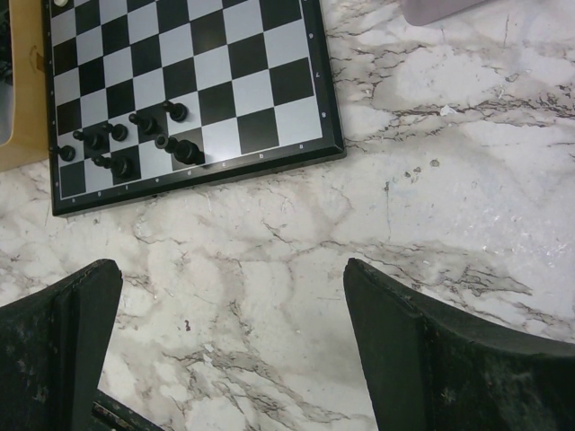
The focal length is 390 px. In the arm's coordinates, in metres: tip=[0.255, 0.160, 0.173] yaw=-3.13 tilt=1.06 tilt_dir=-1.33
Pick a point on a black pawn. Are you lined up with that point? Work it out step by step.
Black pawn: at (176, 109)
Where the gripper would land if lowered vertically: (317, 269)
Offset right in the picture ≈ -0.106 m
Offset up in the picture ≈ 0.134 m
Picture right, in the arm's axes = (cos(yaw), sin(yaw)) = (cos(-3.13), sin(-3.13)) = (-1.000, -0.012)
Picture up, in the arm's axes = (-sin(yaw), cos(yaw)) = (0.012, -1.000)
Move = offset right × picture right + offset up × picture up = -0.106 × (-1.000, -0.012) + 0.134 × (0.012, -1.000) = (0.108, -0.133) m
New position = tip + move = (0.255, 0.160) + (0.108, -0.133) = (0.363, 0.027) m
Distance to move = √(0.108² + (-0.133)²) = 0.171 m
Lined up (within 0.02 m)? 0.171 ≥ 0.02, so no
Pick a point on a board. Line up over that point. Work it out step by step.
Board: at (226, 57)
Where the gripper would land if lowered vertically: (317, 269)
Offset right in the picture ≈ -0.062 m
Offset up in the picture ≈ 0.173 m
Picture right, in the arm's axes = (cos(yaw), sin(yaw)) = (cos(-3.13), sin(-3.13)) = (-1.000, -0.012)
Picture up, in the arm's axes = (-sin(yaw), cos(yaw)) = (0.012, -1.000)
Move = offset right × picture right + offset up × picture up = -0.062 × (-1.000, -0.012) + 0.173 × (0.012, -1.000) = (0.064, -0.172) m
New position = tip + move = (0.255, 0.160) + (0.064, -0.172) = (0.319, -0.012) m
Distance to move = √(0.064² + (-0.172)²) = 0.184 m
Lined up already (within 0.02 m)? 0.184 ≥ 0.02, so no
